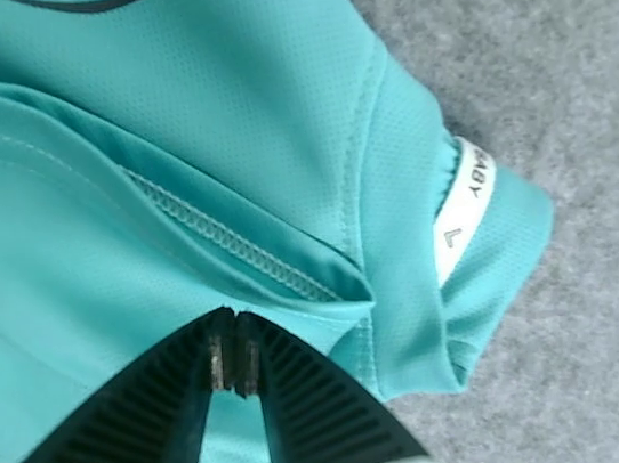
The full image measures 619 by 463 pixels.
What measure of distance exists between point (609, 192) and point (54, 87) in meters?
0.165

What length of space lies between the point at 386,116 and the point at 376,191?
0.019 metres

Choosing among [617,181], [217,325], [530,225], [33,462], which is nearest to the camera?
[33,462]

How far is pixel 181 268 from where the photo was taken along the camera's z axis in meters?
0.130

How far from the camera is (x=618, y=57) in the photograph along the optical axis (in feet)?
0.534

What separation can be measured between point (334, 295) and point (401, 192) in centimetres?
3.1

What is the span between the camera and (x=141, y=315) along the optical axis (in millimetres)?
132

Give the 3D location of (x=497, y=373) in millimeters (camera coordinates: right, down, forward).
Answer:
(61, 46, 175)

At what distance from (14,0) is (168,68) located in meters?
0.041

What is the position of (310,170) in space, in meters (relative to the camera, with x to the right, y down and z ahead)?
(0.000, -0.015, 0.131)

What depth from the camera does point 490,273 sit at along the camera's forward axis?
0.450ft

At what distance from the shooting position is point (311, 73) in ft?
0.404

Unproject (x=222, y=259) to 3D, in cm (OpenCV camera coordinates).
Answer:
(-2.2, 0.7, 12.9)

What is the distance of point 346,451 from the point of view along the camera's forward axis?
0.083 metres

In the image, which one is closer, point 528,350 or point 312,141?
point 312,141

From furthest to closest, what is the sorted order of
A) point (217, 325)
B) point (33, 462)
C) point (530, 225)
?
point (530, 225)
point (217, 325)
point (33, 462)

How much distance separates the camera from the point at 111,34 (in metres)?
0.126

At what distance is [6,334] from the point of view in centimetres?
13.2

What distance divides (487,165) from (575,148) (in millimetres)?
51

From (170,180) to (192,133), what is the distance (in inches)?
0.51

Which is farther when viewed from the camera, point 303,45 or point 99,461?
point 303,45

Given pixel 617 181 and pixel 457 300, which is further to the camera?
pixel 617 181

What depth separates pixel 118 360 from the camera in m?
0.134
